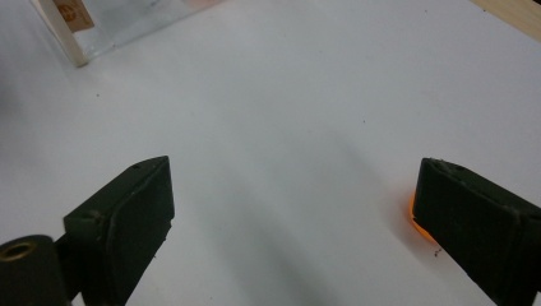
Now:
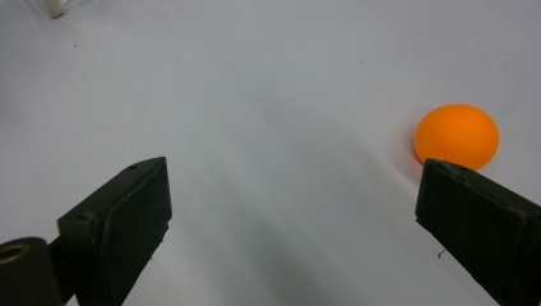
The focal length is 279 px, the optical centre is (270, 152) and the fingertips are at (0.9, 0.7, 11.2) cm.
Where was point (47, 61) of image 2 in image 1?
[71, 111]
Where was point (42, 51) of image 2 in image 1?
[67, 100]
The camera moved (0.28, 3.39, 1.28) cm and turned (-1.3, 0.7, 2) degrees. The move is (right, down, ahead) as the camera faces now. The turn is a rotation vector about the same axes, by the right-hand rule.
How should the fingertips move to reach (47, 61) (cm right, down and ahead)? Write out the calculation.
Match in image 1: (71, 111)
Lens distortion: small
Corrected for the turn = (71, 111) rotated by (1.3, -0.7, -2) degrees = (64, 111)
Shift in y = 111 − 61 = 50 px
Pixels from centre = 111 − 152 = -41 px
Depth = (focal length × move down − pixels from centre × move ahead) ÷ shift = (279 × 3.39 − (-41) × 1.28) ÷ 50 = (945.81 − (-52.48)) ÷ 50 = 998.29 ÷ 50 = 20.0 cm
Right of the camera = (x − centre x) × depth ÷ focal length = (47 − 270) × 20.0 ÷ 279 = -16.0 cm
Down from the camera = (y − centre y) × depth ÷ focal length = (61 − 152) × 20.0 ÷ 279 = -6.5 cm
From the fingertips = (right, down, depth) − fingertips = (-16.0, -6.5, 20.0) − (0.9, 0.7, 11.2) = (-16.9, -7.2, 8.8) cm
If I closed now, would that point be between the fingertips? no
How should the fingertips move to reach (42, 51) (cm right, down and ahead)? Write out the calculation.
Match in image 1: (67, 100)
Lens distortion: small
Corrected for the turn = (67, 100) rotated by (1.3, -0.7, -2) degrees = (59, 100)
Shift in y = 100 − 51 = 49 px
Pixels from centre = 100 − 152 = -52 px
Depth = (focal length × move down − pixels from centre × move ahead) ÷ shift = (279 × 3.39 − (-52) × 1.28) ÷ 49 = (945.81 − (-66.56)) ÷ 49 = 1012.37 ÷ 49 = 20.7 cm
Right of the camera ≈ -17.1 cm
Down from the camera ≈ -7.6 cm
From the fingertips = (right, down, depth) − fingertips = (-17.1, -7.6, 20.7) − (0.9, 0.7, 11.2) = (-18.0, -8.3, 9.5) cm
If I closed now, would that point be between the fingertips? no
